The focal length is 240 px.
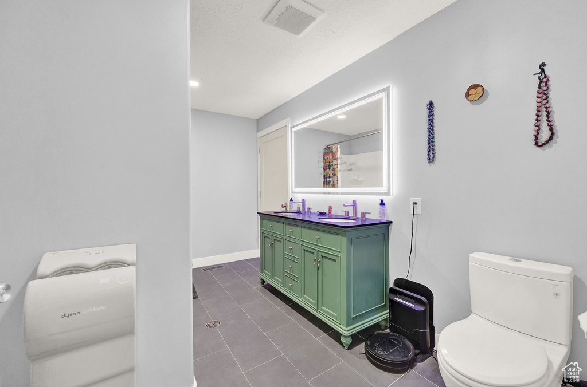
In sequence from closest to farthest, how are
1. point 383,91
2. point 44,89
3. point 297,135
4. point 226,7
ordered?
1. point 44,89
2. point 226,7
3. point 383,91
4. point 297,135

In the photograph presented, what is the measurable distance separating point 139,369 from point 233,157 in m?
3.46

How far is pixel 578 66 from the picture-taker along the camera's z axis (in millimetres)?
1245

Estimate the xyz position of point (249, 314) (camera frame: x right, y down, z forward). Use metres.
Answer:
(-0.44, 1.20, 2.39)

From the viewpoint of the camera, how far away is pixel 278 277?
2.79 m

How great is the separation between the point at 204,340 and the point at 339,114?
251cm

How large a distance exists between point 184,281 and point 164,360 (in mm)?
396

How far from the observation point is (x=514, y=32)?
145cm

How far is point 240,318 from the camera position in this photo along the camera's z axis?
232cm

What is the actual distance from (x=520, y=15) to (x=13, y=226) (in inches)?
109

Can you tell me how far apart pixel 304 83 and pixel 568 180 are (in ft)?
8.32

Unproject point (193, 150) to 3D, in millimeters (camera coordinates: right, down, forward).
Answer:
(-1612, -688, 3896)

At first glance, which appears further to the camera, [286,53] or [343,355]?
[286,53]

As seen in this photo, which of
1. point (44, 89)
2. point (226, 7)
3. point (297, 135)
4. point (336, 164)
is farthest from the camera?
point (297, 135)

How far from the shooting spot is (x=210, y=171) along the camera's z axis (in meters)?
4.06

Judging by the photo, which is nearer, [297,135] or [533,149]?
[533,149]

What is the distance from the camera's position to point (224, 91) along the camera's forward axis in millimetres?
3229

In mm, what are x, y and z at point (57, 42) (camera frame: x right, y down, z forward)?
(-1007, -645, 1032)

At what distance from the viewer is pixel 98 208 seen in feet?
3.61

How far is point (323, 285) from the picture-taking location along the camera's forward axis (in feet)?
6.99

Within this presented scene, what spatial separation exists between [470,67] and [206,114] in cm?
358

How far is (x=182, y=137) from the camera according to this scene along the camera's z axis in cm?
128

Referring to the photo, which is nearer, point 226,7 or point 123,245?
point 123,245
